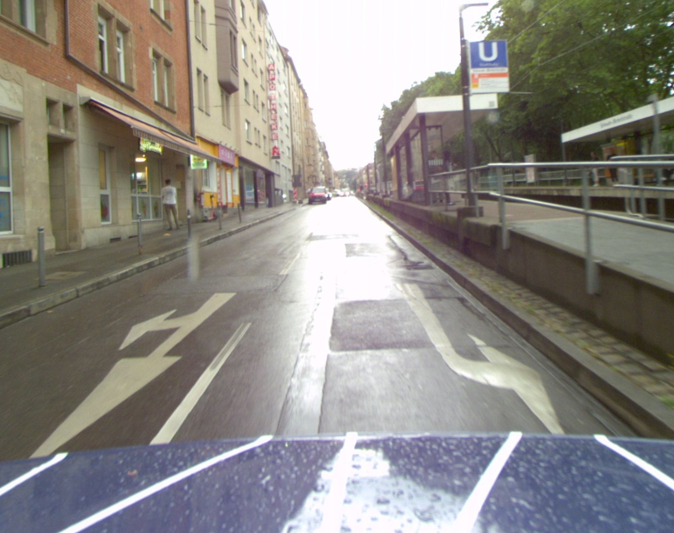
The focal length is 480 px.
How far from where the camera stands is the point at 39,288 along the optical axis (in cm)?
750

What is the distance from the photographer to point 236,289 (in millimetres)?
8544

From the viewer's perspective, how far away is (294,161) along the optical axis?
6088 centimetres

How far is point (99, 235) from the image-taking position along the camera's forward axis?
13.2 meters

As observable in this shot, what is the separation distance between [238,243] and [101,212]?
13.0 ft

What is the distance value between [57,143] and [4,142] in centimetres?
161

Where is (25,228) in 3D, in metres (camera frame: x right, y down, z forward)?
(-6.49, -0.84, 10.33)

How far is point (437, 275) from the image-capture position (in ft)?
27.5

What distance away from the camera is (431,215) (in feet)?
38.9

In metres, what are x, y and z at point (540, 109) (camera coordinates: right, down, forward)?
(16.03, -12.31, 36.24)

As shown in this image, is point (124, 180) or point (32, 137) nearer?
point (32, 137)

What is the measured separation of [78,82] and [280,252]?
6.78 meters

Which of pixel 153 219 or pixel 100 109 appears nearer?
pixel 100 109

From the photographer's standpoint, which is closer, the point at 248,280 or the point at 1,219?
the point at 248,280

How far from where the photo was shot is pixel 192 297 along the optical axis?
26.0ft

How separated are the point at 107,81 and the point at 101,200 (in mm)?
3402

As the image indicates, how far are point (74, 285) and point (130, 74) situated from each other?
952 cm

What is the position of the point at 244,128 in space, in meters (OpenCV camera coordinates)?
(-5.88, -8.80, 30.06)

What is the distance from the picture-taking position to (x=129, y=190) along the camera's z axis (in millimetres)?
15001

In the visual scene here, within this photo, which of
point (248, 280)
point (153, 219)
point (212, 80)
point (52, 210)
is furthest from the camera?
point (212, 80)

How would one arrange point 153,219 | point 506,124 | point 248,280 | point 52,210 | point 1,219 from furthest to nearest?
point 506,124, point 153,219, point 52,210, point 1,219, point 248,280

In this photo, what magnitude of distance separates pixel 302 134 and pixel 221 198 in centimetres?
5240

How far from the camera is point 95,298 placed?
8137mm
